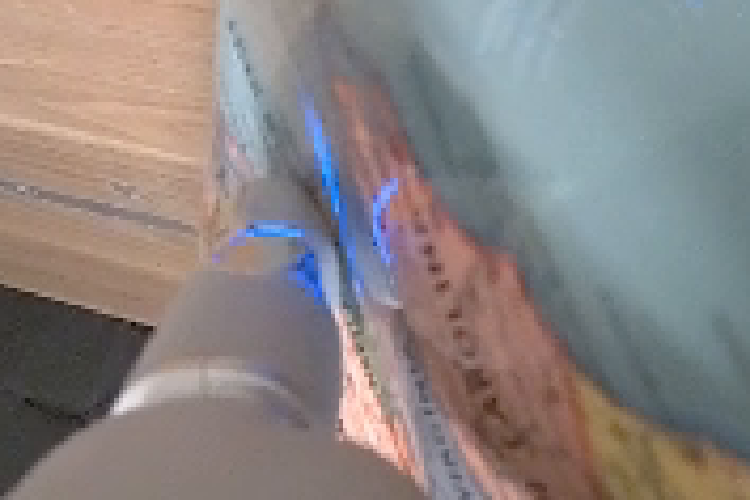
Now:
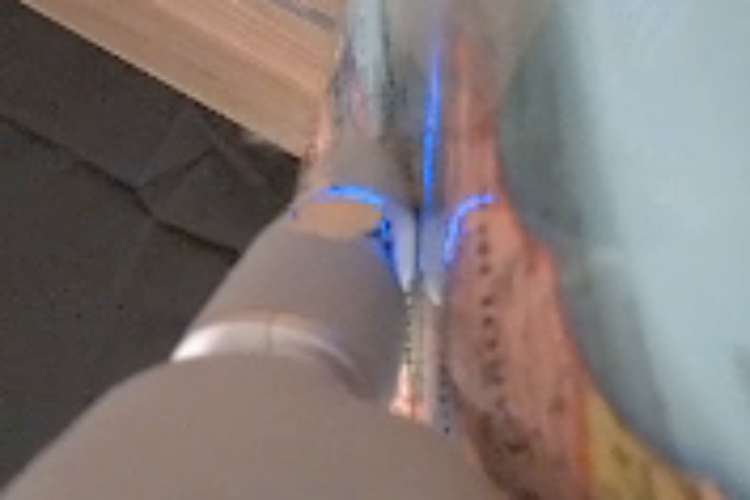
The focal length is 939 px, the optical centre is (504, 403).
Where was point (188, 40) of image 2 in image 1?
[110, 273]
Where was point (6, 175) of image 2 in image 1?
out of view
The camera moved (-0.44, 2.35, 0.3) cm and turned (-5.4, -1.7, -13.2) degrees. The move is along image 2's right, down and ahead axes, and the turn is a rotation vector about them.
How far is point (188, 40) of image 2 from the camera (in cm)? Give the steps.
Match in image 1: (110, 273)
Lens distortion: small, but non-square pixels can throw off triangulation
Estimated depth ≈ 56.3 cm
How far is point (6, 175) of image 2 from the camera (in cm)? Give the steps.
Match in image 1: out of view, so can't triangulate
Estimated depth ≈ 86.5 cm
